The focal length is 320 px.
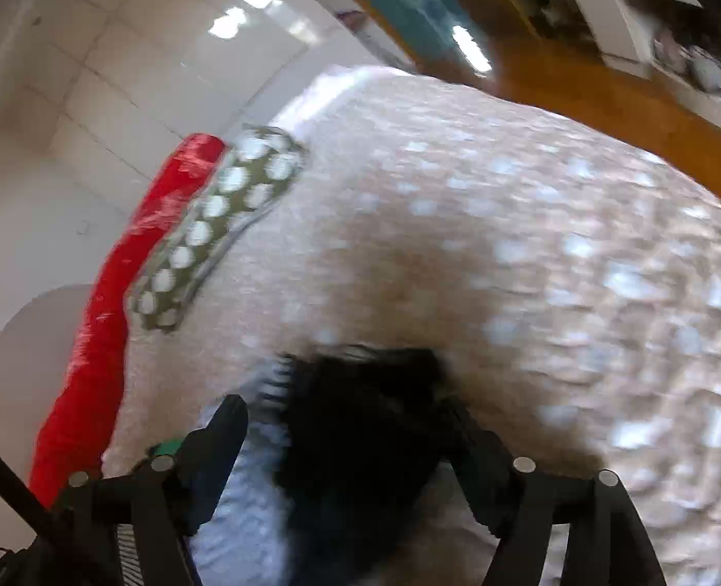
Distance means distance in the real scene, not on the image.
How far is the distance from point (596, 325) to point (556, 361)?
0.068 feet

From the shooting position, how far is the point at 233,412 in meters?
0.093

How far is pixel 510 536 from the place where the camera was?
0.046 m

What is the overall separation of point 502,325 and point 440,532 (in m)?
0.083

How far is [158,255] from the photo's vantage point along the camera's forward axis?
44.5 centimetres

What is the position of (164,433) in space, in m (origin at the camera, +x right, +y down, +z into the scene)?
(-0.218, 0.156, 0.279)

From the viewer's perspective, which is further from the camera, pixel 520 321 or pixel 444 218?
pixel 444 218

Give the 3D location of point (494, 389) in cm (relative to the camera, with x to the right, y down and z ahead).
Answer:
(5.0, 3.5, 10.6)

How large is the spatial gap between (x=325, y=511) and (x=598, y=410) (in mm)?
103

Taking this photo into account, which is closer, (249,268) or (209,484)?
(209,484)

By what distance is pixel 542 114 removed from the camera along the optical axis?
17.4cm

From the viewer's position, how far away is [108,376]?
535 millimetres

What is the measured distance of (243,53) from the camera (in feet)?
4.811

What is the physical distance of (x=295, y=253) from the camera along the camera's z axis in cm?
27.7

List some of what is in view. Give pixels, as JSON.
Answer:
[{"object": "wood floor", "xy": [605, 89]}]

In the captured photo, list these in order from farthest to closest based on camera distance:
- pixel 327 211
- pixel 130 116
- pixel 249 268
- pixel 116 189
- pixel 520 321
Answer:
1. pixel 116 189
2. pixel 130 116
3. pixel 249 268
4. pixel 327 211
5. pixel 520 321

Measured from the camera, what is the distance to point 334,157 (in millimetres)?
360

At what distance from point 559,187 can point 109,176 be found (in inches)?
106.91
